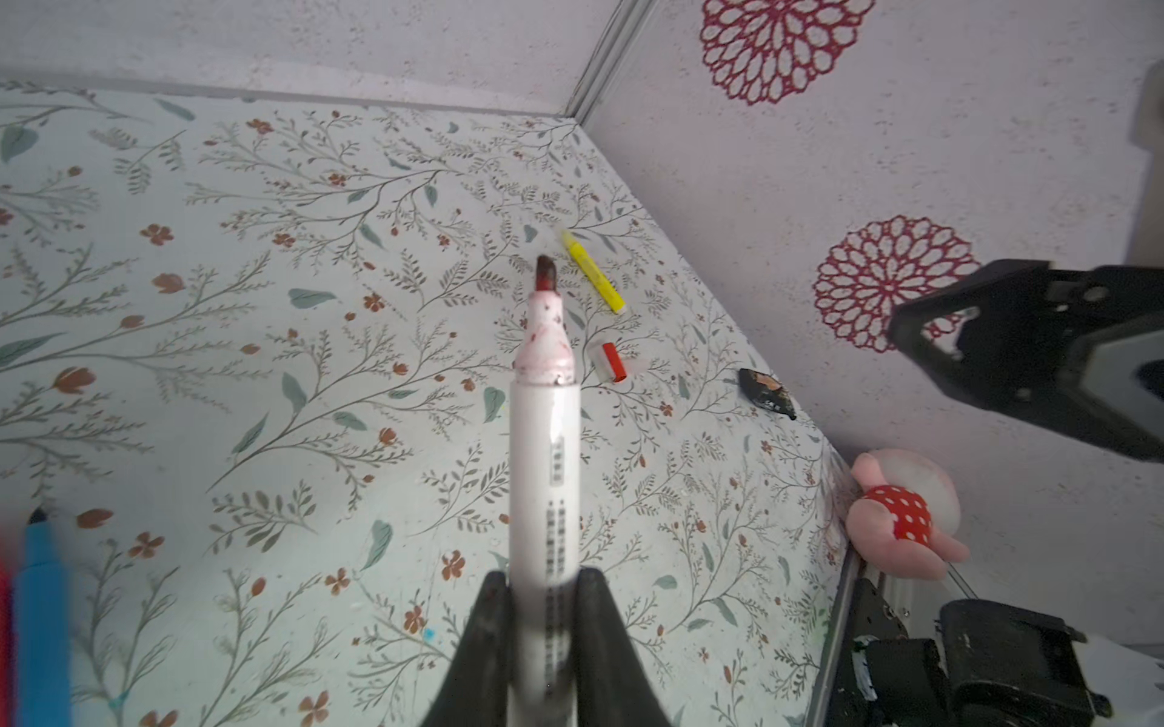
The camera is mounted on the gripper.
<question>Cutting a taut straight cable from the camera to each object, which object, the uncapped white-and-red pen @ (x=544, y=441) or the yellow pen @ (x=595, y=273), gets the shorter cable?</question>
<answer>the uncapped white-and-red pen</answer>
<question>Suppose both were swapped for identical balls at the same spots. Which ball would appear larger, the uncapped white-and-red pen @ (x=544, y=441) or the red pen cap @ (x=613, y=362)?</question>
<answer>the uncapped white-and-red pen</answer>
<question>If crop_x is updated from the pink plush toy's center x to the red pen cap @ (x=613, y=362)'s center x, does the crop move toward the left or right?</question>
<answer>left</answer>
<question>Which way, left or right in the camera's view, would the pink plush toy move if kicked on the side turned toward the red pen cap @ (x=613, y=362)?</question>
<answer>right</answer>
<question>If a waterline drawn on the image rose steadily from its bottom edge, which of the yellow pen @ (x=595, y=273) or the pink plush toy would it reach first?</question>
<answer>the pink plush toy</answer>
